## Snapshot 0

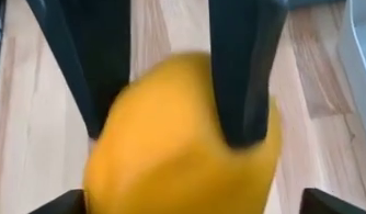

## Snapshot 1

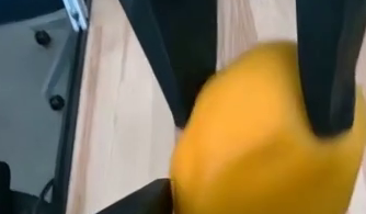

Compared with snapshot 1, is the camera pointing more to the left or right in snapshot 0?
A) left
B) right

B

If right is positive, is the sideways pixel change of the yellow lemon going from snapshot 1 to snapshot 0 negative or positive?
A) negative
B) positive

A

